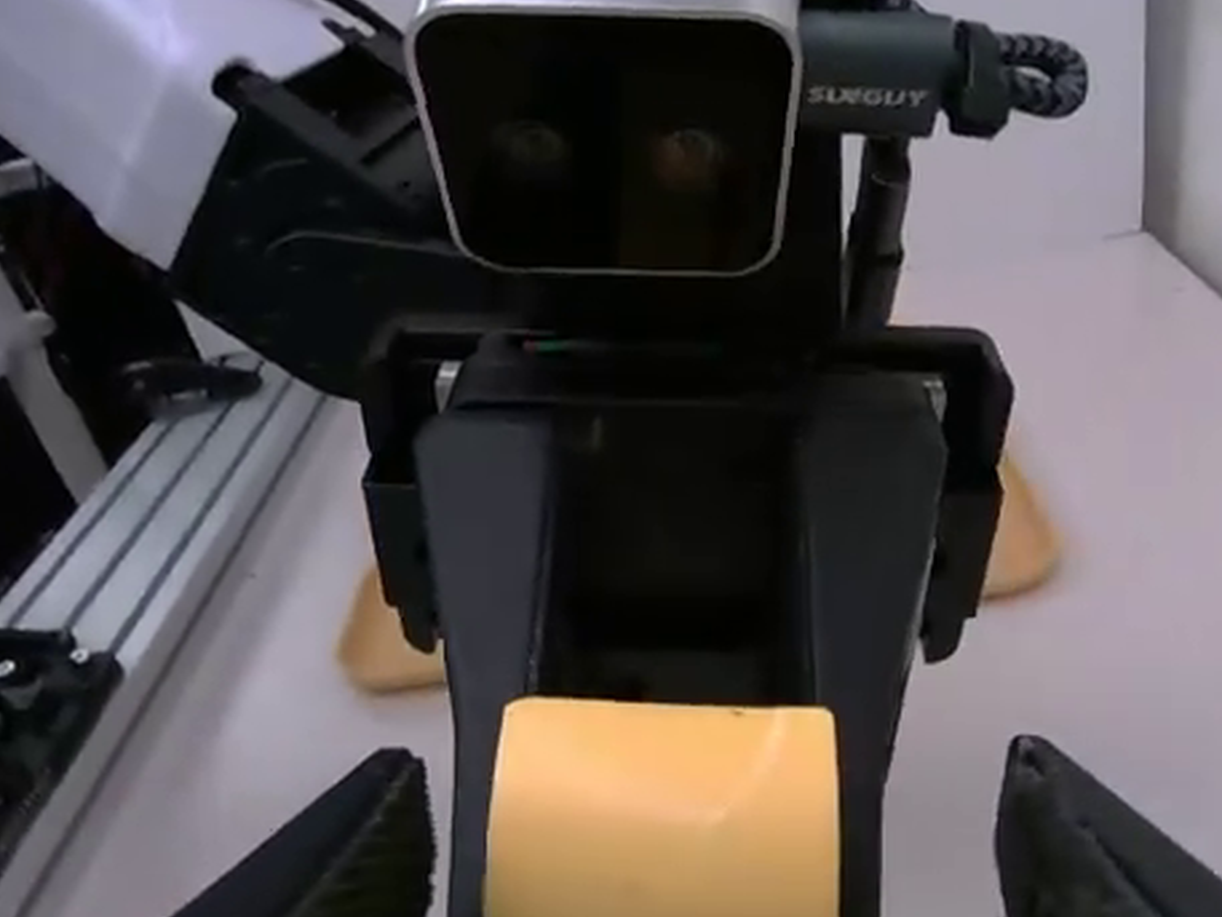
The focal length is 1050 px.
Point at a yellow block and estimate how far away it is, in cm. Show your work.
Pixel: (661, 838)
Edge pixels: (487, 871), (838, 871)
Size in pixels = 838 - 487 = 351 px
True size ~ 3.1 cm
Depth = focal length * true size / size in pixels = 1050 * 3.1 / 351 = 9.3 cm
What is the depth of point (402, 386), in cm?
16.4
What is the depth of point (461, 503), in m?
0.136
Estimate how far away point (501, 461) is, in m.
0.141
